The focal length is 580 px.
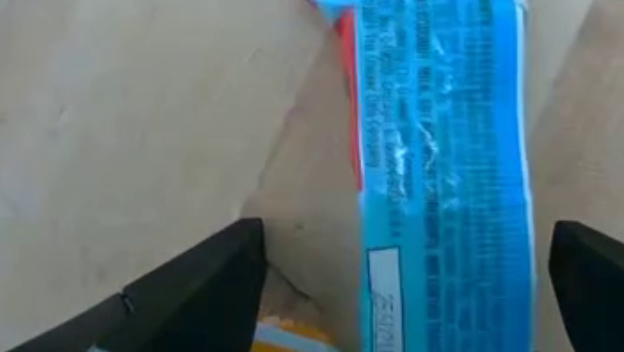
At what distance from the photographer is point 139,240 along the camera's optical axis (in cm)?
10.5

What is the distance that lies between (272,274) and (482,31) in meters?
0.06

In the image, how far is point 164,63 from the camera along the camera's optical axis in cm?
10.2

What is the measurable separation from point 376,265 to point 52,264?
56 mm

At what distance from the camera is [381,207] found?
91 millimetres

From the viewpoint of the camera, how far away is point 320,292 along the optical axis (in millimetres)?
108

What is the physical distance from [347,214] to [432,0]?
4.1 cm

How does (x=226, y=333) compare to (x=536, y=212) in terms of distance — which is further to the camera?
(x=536, y=212)

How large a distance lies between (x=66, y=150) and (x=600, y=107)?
0.10m

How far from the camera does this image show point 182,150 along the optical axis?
10.4 cm

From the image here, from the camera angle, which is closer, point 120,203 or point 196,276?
point 196,276

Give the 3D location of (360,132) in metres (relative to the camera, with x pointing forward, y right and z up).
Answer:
(0.091, 0.008, 0.007)

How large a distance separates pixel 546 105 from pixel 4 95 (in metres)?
0.10

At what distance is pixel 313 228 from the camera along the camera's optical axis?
10.7 cm

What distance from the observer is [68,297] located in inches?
4.11

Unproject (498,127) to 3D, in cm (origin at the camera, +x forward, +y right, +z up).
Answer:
(9.0, 3.0, 0.8)

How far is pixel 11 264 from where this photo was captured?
0.338ft

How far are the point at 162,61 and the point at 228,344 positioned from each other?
0.05 m

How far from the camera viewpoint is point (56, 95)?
10.1 centimetres

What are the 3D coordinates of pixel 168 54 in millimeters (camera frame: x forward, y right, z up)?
(102, -25, 21)
